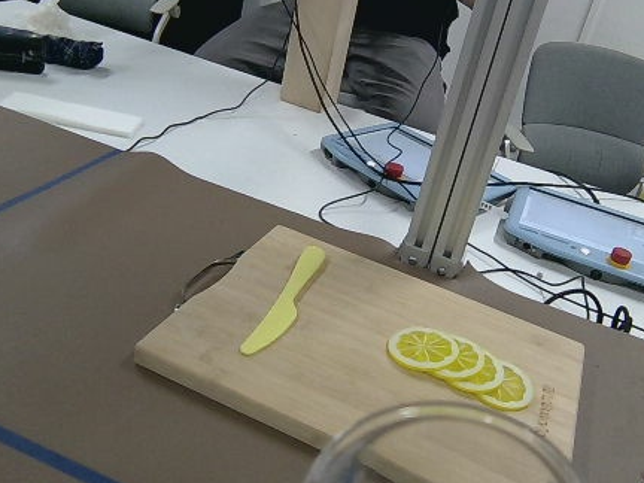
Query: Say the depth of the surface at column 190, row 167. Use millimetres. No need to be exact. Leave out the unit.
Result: 1069
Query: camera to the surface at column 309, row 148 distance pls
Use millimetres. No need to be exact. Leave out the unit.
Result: 1215
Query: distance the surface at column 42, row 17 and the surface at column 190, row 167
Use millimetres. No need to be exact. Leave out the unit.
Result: 601
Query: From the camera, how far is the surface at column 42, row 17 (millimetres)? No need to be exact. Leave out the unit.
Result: 1408
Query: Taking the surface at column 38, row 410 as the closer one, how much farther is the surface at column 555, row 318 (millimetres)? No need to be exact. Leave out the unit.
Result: 210
